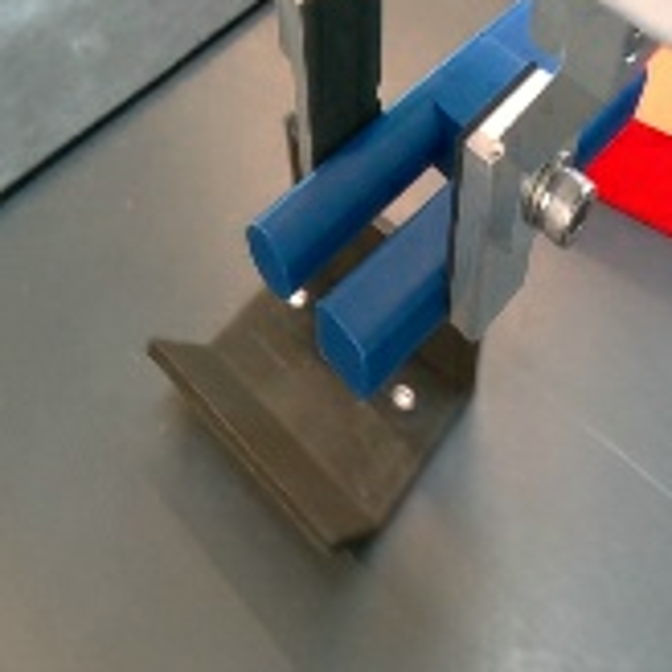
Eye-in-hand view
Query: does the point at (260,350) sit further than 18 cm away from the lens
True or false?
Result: True
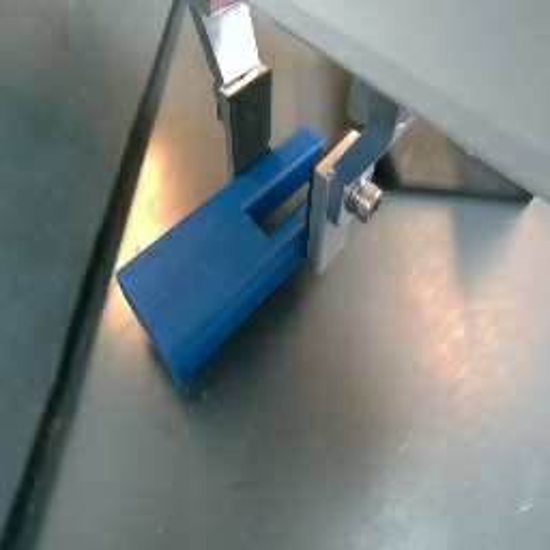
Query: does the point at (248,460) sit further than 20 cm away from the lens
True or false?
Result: False
